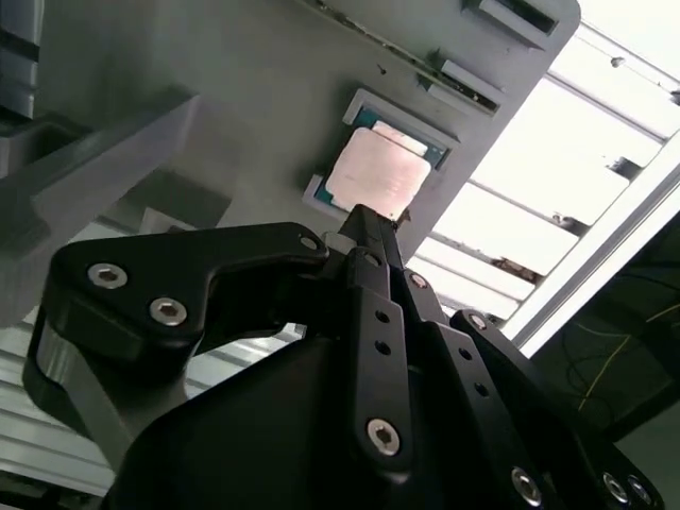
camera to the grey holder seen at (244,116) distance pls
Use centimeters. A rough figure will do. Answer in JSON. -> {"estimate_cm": 21}
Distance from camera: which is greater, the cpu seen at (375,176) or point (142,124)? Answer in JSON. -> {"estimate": "cpu seen at (375,176)"}
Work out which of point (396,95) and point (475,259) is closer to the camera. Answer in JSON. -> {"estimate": "point (396,95)"}
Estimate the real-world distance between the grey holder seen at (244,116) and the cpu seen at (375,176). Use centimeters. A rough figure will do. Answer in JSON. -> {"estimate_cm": 7}
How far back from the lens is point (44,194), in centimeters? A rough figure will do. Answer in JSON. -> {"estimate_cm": 11}
